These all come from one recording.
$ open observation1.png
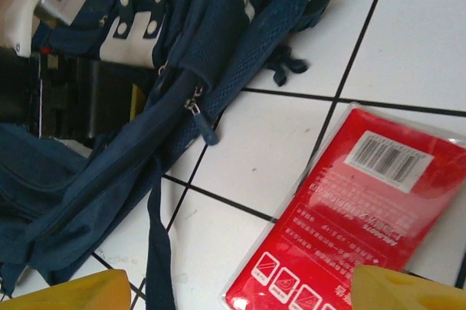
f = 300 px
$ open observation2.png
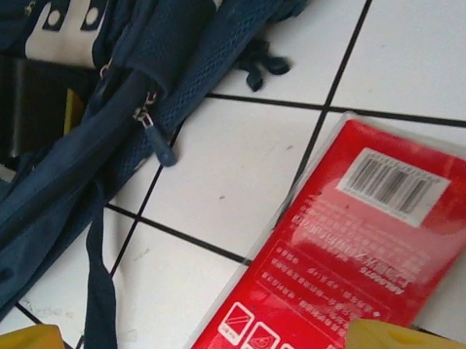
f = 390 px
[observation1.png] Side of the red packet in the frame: right.
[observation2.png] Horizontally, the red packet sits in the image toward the right.
